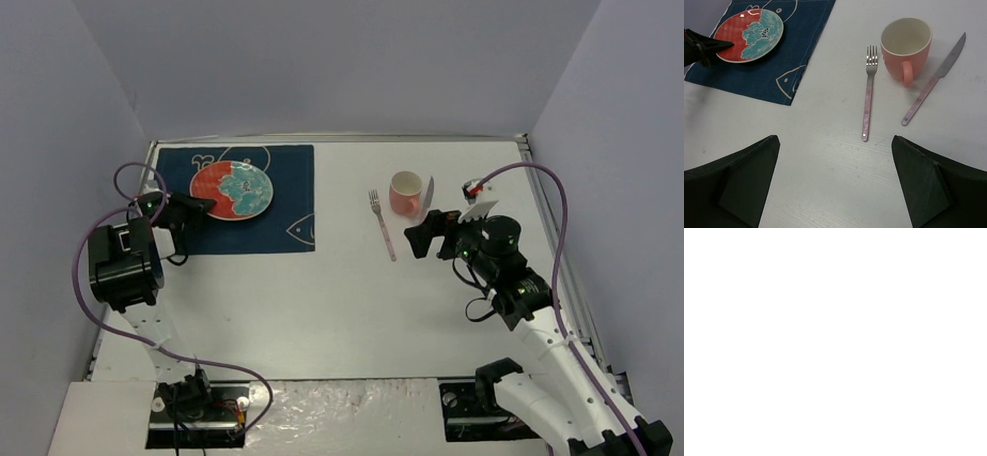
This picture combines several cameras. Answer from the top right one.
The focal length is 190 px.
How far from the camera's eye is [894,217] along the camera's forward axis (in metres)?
0.31

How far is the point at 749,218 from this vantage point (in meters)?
0.10

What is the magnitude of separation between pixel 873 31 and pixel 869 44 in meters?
0.04

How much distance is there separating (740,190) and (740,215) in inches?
0.48

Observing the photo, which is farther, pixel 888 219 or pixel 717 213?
pixel 888 219

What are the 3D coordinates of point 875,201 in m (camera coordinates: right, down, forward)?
(0.069, 0.149, 0.325)

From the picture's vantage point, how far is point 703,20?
0.70 meters

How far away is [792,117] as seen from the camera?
1.458 feet

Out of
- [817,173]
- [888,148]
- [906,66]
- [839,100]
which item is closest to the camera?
[906,66]

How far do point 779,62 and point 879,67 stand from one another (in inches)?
10.81

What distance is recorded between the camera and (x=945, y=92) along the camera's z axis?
35.6 centimetres

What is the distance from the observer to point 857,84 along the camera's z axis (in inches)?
16.59

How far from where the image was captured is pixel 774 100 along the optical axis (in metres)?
0.48

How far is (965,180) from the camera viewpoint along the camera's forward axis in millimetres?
64

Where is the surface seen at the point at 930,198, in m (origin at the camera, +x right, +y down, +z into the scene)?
(0.044, 0.039, 0.087)

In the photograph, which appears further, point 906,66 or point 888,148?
point 888,148

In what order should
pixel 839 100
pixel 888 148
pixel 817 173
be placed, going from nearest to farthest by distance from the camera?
pixel 888 148 < pixel 817 173 < pixel 839 100

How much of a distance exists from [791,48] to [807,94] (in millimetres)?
163

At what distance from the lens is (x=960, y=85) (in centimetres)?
35.1

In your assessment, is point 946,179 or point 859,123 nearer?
point 946,179

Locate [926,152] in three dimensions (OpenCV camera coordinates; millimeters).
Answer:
(50, 21, 104)

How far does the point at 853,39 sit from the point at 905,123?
0.25 meters

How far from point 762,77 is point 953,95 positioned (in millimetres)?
460
